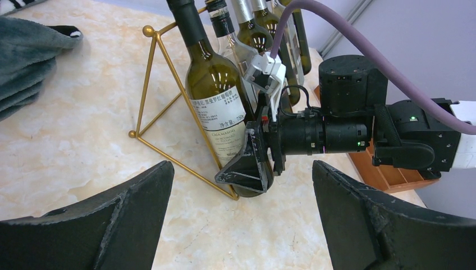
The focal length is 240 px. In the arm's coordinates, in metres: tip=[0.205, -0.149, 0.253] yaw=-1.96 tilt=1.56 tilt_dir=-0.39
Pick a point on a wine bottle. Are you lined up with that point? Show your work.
Wine bottle: pixel (266, 19)
Spot straight below the gripper: (164, 257)
Error right in the picture: about 0.086 m
Error up in the picture: about 0.412 m
Picture right, in the arm's axes = (cos(yaw), sin(yaw)) = (cos(-1.96), sin(-1.96)) = (-0.379, -0.925)
Picture up, in the arm's axes = (-sin(yaw), cos(yaw)) = (0.925, -0.379)
Move = error right * picture right + error up * picture up = 0.086 * (-0.379, -0.925) + 0.412 * (0.925, -0.379) = (0.349, -0.236) m
Target = tip + move = (0.205, -0.149) + (0.349, -0.236) = (0.554, -0.385) m
Length of the move = sqrt(0.349^2 + (-0.236)^2) = 0.421 m
Lined up (within 0.02 m)? 0.421 >= 0.02, so no
